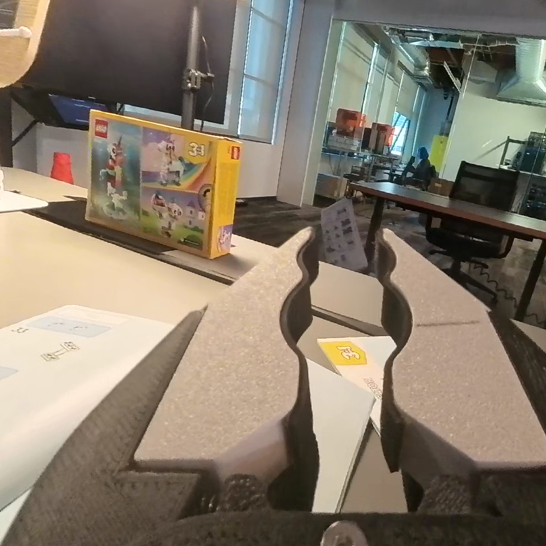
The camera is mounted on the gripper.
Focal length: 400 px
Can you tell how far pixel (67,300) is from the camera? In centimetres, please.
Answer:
36.3
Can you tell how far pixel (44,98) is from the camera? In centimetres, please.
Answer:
162.1
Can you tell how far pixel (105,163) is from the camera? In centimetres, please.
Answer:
55.1
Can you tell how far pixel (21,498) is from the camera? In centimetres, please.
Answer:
18.1
